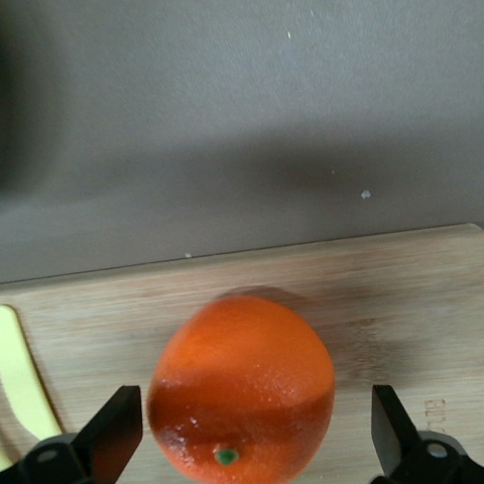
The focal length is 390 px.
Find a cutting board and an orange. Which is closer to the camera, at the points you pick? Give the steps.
Cutting board: at (396, 303), depth ≈ 17.8 cm
Orange: at (242, 388), depth ≈ 13.4 cm
Depths: 13.4 < 17.8
Answer: orange
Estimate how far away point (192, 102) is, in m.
0.17
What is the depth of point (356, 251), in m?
0.17
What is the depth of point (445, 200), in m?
0.17
